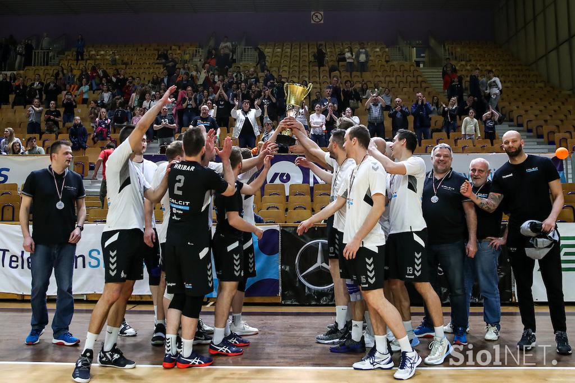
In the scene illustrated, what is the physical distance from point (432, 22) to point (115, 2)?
51.8ft

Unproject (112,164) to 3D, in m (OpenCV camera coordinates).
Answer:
(-1.54, -0.24, 4.23)

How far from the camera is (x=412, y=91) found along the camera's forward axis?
1809 cm

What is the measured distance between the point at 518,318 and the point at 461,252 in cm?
181

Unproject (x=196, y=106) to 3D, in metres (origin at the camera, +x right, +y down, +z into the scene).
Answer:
(-2.60, -2.44, 13.84)

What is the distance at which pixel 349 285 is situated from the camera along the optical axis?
4.74 m

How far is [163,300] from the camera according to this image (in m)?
4.84

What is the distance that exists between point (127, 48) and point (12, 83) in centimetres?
603

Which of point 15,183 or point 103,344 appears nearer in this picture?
point 103,344

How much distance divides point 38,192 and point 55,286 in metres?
2.65

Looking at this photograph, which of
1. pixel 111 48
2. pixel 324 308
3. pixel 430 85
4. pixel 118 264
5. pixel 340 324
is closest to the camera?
pixel 118 264

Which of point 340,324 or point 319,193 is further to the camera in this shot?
point 319,193

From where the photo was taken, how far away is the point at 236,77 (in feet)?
53.7

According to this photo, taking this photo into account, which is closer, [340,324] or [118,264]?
[118,264]

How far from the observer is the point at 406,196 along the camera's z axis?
177 inches

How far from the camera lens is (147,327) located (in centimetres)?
569

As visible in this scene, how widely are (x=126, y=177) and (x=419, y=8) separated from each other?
23.1 metres

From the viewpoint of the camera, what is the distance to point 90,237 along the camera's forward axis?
23.5ft

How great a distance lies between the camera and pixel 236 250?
4.75m

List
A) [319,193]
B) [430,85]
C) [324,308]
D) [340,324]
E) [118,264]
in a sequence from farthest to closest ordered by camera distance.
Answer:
[430,85], [319,193], [324,308], [340,324], [118,264]

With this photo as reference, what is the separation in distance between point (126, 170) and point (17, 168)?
7594 mm

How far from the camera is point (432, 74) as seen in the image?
22.5 m

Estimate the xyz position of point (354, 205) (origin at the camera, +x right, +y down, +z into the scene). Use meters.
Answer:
(0.57, 0.12, 4.16)
